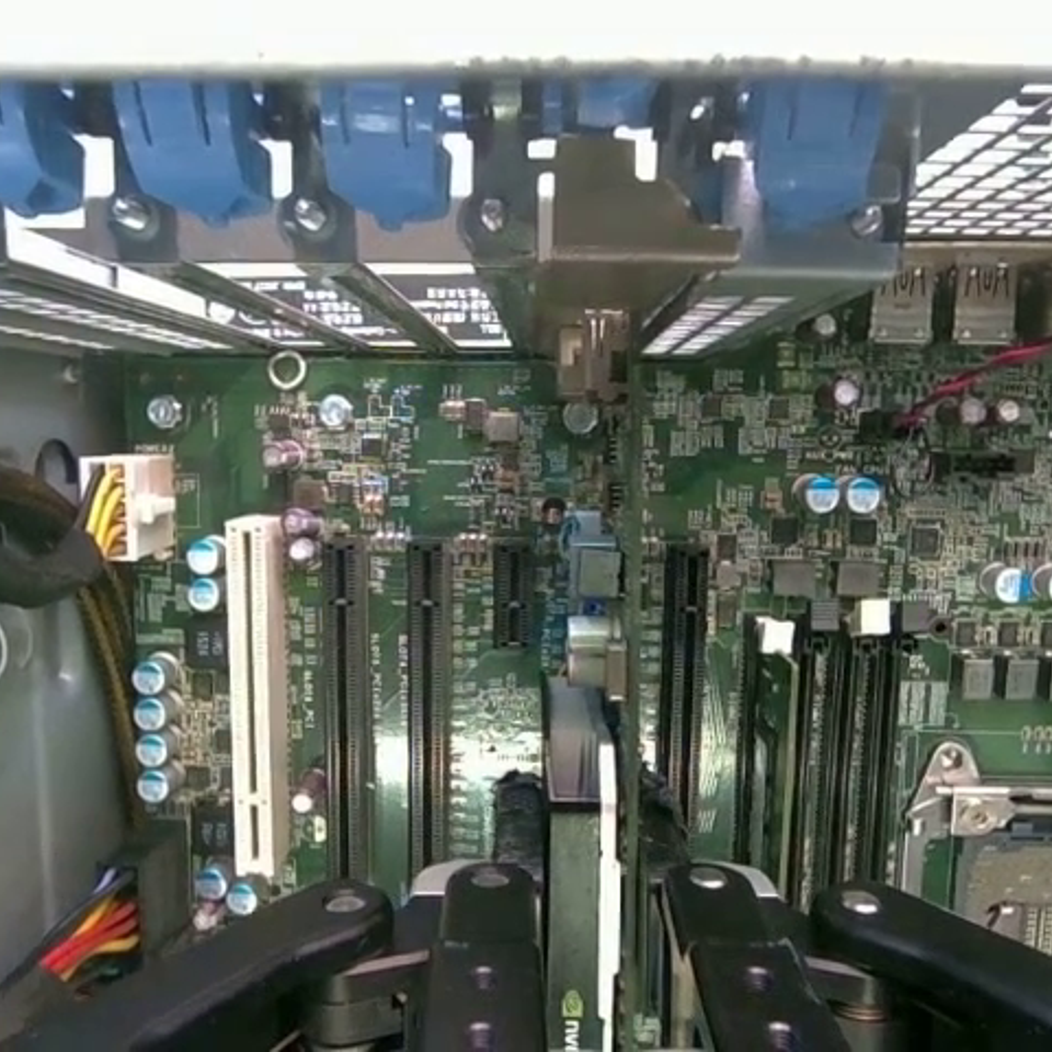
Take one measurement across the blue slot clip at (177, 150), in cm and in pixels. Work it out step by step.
Physical size ≈ 1.2 cm
Opposite edges: (130, 163), (251, 132)
Size in pixels = √((251 - 130)² + (163 - 132)²) = 125 px
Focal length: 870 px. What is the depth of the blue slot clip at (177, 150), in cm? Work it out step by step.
Distance = focal length · physical size / size in pixels = 870 · 1.2 / 125 = 8.4 cm
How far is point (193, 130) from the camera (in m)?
0.081
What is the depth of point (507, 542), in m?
0.206
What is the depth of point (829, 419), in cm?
20.3
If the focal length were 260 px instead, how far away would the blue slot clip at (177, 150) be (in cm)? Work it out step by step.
Distance = focal length · physical size / size in pixels = 260 · 1.2 / 125 = 2.5 cm
